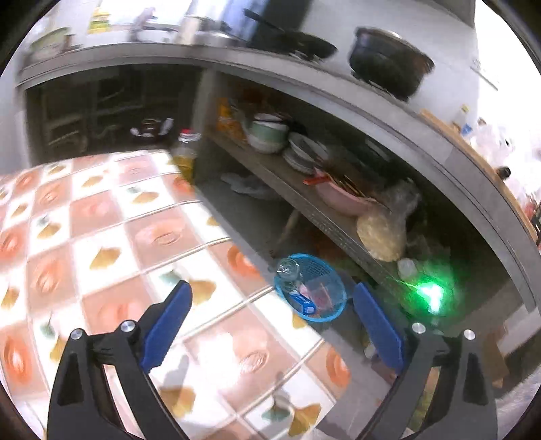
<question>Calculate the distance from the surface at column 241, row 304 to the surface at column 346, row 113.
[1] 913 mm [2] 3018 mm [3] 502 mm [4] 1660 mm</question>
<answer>[3]</answer>
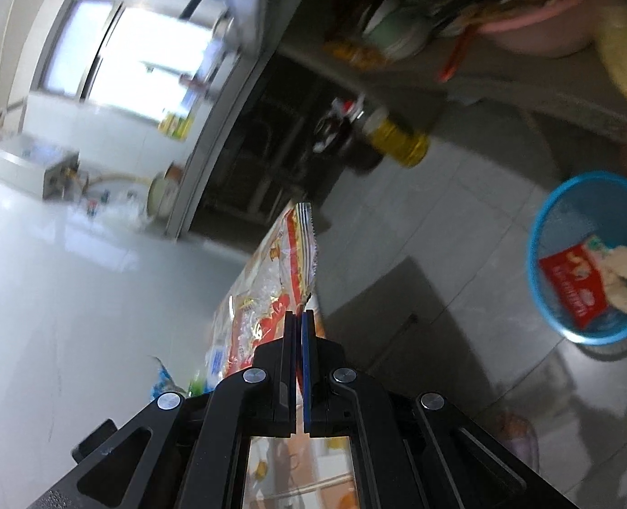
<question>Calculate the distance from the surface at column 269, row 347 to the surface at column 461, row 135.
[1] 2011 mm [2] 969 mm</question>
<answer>[2]</answer>
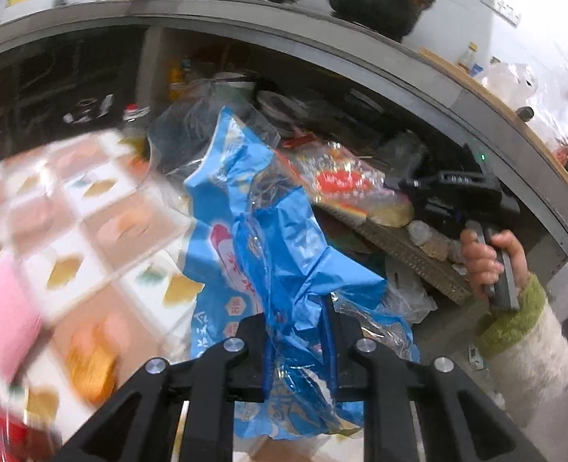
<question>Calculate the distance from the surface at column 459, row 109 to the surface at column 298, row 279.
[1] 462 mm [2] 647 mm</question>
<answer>[1]</answer>
